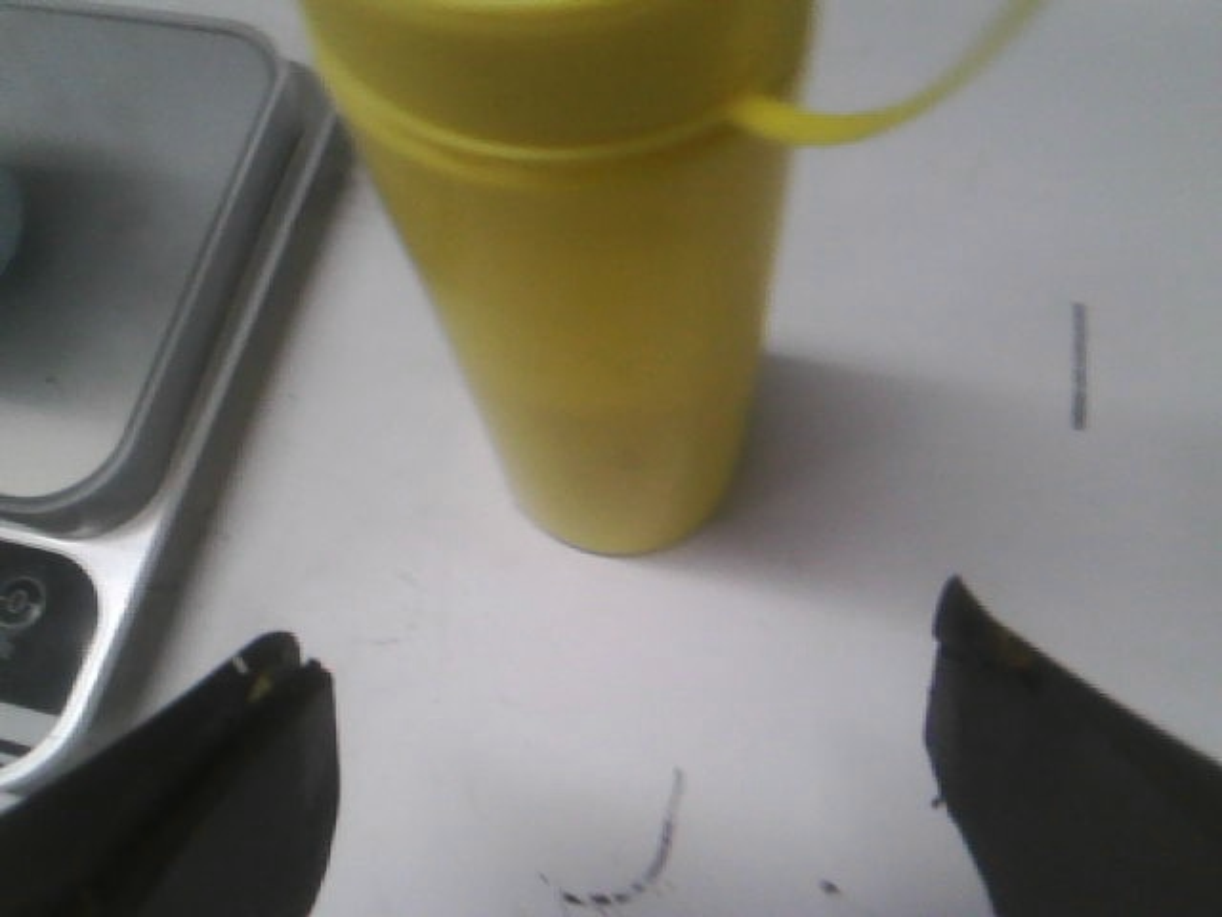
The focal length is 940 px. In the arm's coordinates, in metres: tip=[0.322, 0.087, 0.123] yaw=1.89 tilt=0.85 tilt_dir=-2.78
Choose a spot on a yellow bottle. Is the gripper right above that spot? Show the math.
Yellow bottle: pixel (592, 285)
Going straight down, the gripper lands at: (649, 801)
Offset right in the picture ≈ -0.003 m
Offset up in the picture ≈ 0.046 m
Picture right, in the arm's axes = (cos(yaw), sin(yaw)) = (cos(1.89), sin(1.89)) = (-0.314, 0.949)
Picture up, in the arm's axes = (-sin(yaw), cos(yaw)) = (-0.949, -0.314)
Move = offset right × picture right + offset up × picture up = -0.003 × (-0.314, 0.949) + 0.046 × (-0.949, -0.314) = (-0.043, -0.017) m
Goal = tip + move = (0.322, 0.087) + (-0.043, -0.017) = (0.279, 0.070) m
Distance to move = √((-0.043)² + (-0.017)²) = 0.046 m
Lined up (within 0.02 m)? 0.046 ≥ 0.02, so no
